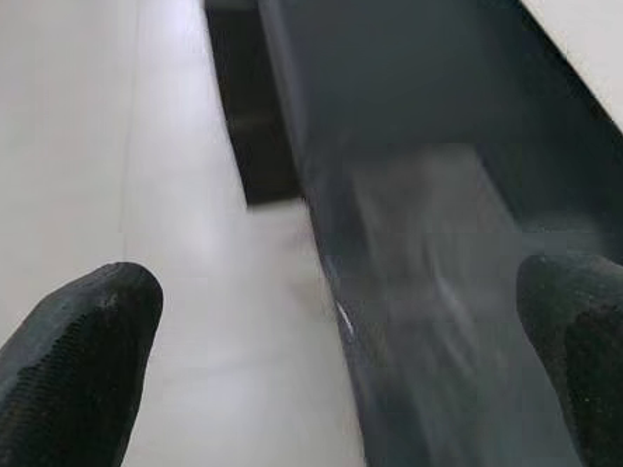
How far back from the lens is point (82,384)? Give it in cm. Just the number.
Answer: 7.3
Is point (566,267) in excess of 4.7 cm from the lens?
Answer: Yep.
Along the viewing direction, how far away is point (604,431)? Give it in cm. Just the number.
Answer: 7.8
Give me the range from the camera to point (20,386). Give it in cm. Just the number.
Answer: 6.7
How far apart, point to point, are point (148,293) and point (126,417)? Give it in cm. Just the number.
Answer: 2.0
Depth to point (126,417), please. Give it in cm. Just the number.
Answer: 8.7
Let me know the depth of point (112,417). Give it in cm. Just the number.
Answer: 8.1
